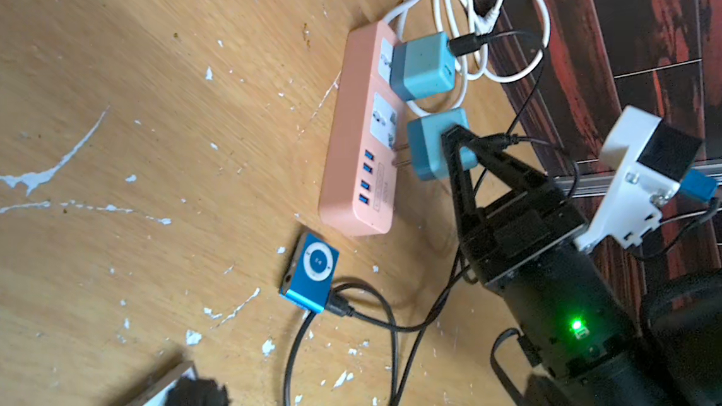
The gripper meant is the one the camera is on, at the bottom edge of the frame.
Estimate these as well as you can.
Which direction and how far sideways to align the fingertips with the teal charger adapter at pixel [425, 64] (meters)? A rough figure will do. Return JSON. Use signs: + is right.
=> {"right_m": 0.05}
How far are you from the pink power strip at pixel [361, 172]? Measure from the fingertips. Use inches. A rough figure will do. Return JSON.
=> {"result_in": 8}
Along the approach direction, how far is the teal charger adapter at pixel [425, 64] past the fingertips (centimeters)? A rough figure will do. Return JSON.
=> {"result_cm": 27}
